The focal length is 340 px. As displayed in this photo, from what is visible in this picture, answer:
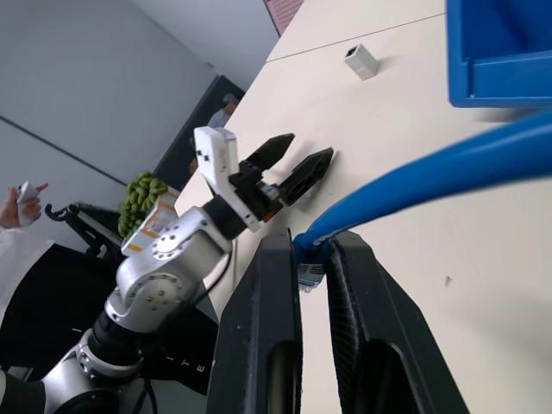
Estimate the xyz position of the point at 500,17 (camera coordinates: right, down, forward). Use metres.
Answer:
(0.130, -0.107, 0.191)

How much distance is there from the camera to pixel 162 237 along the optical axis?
0.33 m

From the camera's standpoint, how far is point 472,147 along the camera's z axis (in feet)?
0.14

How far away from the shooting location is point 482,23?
18.8 cm

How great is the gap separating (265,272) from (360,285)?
2.0 centimetres

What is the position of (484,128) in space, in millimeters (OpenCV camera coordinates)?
(141, -52, 223)

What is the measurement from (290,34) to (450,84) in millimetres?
581

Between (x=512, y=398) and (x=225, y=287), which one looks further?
(x=225, y=287)

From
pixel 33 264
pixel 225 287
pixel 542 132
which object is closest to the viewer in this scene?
pixel 542 132

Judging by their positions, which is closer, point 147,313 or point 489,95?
point 489,95

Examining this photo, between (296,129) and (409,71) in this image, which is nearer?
(409,71)

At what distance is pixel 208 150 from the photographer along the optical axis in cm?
30.2

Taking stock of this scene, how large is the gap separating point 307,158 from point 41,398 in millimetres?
336

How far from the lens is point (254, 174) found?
0.33 metres

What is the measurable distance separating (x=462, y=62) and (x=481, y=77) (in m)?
0.01

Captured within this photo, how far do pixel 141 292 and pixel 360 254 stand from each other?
0.27 meters

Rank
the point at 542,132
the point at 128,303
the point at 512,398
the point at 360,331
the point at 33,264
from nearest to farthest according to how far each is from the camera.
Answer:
the point at 542,132 < the point at 360,331 < the point at 512,398 < the point at 128,303 < the point at 33,264

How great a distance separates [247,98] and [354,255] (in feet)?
2.20

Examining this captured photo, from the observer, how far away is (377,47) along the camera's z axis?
1.260 feet

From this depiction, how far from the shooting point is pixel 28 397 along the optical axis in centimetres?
30.1

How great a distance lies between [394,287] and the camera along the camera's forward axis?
6.9 cm

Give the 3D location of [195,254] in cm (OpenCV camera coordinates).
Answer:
(-6.9, 4.4, 31.1)

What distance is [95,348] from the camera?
1.061 feet
